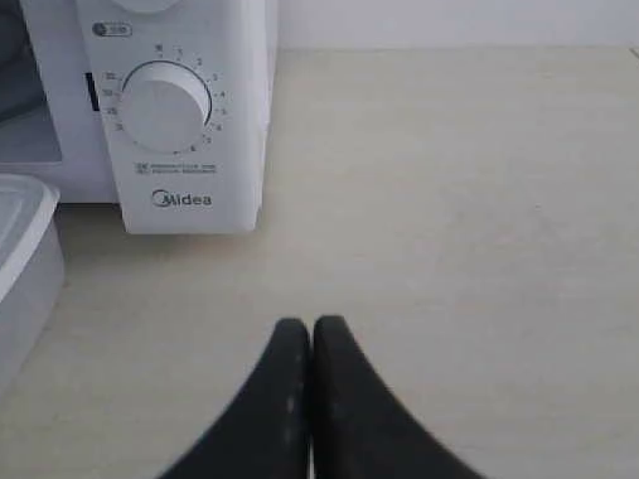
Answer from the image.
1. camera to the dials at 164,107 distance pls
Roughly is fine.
31 centimetres from the camera.
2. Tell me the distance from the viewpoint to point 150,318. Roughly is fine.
About 36 centimetres from the camera.
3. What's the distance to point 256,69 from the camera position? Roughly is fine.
The depth is 35 centimetres.
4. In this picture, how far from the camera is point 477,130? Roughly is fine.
Approximately 53 centimetres.
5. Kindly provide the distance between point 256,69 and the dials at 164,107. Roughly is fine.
I get 6 centimetres.
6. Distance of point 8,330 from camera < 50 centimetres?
Yep
